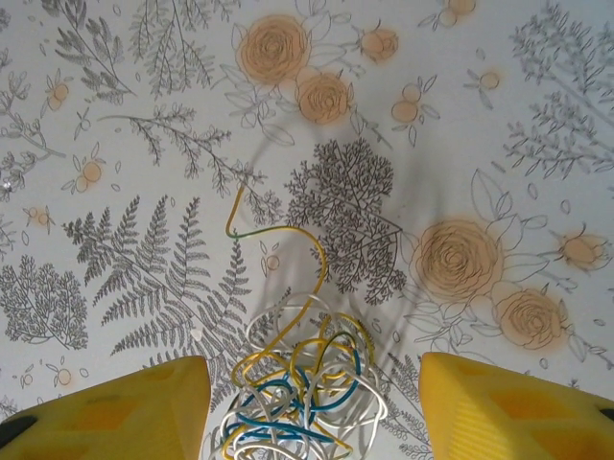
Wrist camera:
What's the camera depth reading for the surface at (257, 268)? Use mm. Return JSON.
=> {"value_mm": 198}
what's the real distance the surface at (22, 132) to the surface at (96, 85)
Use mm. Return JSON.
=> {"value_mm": 59}
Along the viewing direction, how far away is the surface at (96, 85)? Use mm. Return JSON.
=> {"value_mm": 227}
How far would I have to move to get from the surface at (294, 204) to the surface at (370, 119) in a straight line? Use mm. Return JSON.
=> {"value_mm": 59}
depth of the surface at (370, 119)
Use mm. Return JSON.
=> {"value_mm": 191}
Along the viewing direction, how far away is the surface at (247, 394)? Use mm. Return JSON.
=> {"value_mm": 192}
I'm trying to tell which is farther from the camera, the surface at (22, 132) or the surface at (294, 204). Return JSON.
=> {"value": "surface at (22, 132)"}
